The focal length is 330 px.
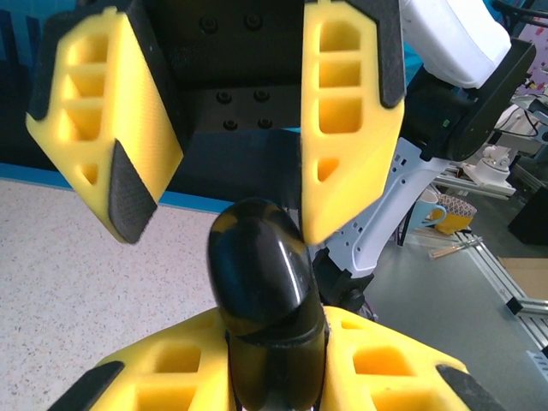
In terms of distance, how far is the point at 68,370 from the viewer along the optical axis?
1.361 ft

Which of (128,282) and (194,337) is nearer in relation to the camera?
(194,337)

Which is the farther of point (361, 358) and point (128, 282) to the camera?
point (128, 282)

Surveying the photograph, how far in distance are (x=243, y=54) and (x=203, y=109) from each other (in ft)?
0.100

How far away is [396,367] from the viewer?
66 mm

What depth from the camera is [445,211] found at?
2.778 feet

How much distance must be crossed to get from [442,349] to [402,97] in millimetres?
649

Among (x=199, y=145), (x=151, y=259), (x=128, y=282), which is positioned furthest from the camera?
(x=199, y=145)

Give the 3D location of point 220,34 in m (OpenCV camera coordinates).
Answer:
(-0.019, -0.061, 0.119)

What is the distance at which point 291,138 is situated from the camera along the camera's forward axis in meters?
0.717

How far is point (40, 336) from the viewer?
1.439 feet

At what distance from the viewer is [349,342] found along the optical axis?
70 mm

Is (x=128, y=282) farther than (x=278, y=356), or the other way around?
(x=128, y=282)

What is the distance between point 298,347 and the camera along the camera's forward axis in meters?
0.064

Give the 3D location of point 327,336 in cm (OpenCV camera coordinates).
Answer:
(1.2, 2.9, 7.3)

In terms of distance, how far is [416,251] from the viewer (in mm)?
819

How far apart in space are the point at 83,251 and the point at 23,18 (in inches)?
16.01

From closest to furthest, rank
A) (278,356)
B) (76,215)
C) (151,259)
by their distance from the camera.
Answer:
1. (278,356)
2. (151,259)
3. (76,215)

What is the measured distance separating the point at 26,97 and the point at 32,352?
48.0 cm

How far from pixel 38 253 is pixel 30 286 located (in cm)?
6.9

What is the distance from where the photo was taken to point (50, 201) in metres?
0.641

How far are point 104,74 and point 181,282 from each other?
1.695 feet

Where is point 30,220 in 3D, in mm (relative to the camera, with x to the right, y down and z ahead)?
(-437, 28, 591)
